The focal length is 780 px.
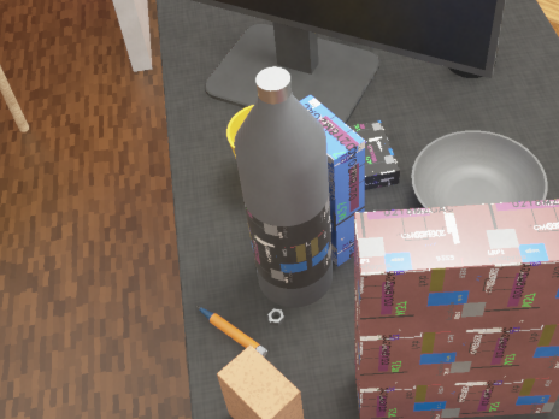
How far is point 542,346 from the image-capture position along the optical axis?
2.222 feet

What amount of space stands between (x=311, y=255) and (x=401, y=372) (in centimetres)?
16.7

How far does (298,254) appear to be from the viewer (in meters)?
0.808

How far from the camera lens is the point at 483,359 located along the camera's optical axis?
2.277ft

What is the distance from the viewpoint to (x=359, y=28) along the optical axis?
99.2cm

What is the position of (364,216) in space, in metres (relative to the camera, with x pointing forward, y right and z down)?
(0.613, 0.067, 0.005)

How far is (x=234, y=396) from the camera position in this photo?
74.6cm

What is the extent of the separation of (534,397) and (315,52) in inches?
22.27

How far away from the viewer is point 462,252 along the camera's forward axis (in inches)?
23.02

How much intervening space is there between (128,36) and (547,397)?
182.8 cm

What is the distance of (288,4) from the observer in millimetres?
1018

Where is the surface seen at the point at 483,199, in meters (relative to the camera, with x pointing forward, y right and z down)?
(0.959, 0.253, -0.013)

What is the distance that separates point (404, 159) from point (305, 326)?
277 millimetres

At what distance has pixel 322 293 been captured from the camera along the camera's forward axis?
88.9cm

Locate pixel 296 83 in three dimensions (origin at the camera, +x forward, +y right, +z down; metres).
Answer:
(1.104, 0.025, -0.180)

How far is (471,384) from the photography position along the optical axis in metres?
0.734
